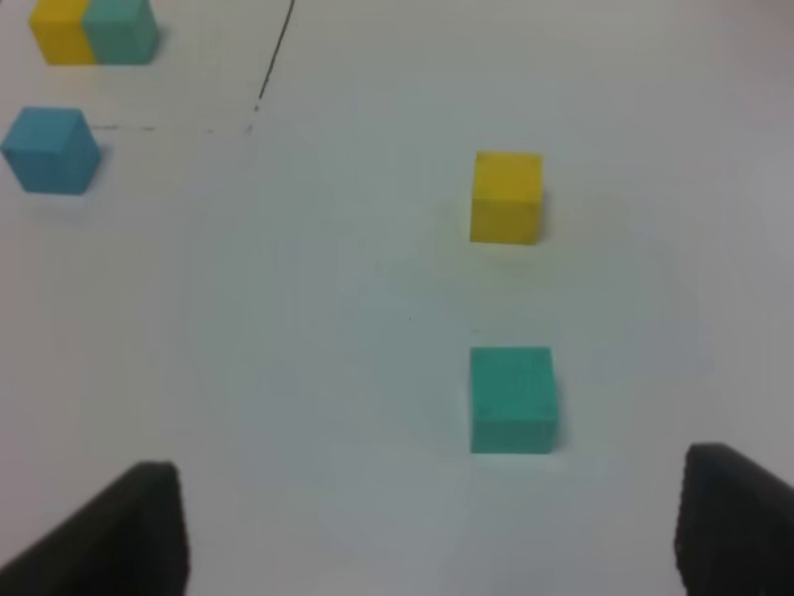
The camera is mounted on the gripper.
Query: The blue cube at <50, 149> within 24 cm of the fingers' ends? Reply YES or NO.
Result: NO
Query: Compared with the jaws, is the teal-green cube at <511, 397> on the left or the right? Tell me briefly.
Result: Going by the photo, right.
Query: Right or left: which way to slide the gripper toward the yellow cube at <508, 198>? Tell me briefly.
Result: Right, that's it.
Query: If the gripper moves 9.6 cm in the direction it points, is it still short of the teal-green cube at <511, 397>, or not? Reply YES or NO.
Result: YES
Query: How far past the fingertips, in the pointing direction, is the yellow cube at <508, 198>? Tell me briefly.
Result: Something like 32.9 cm.
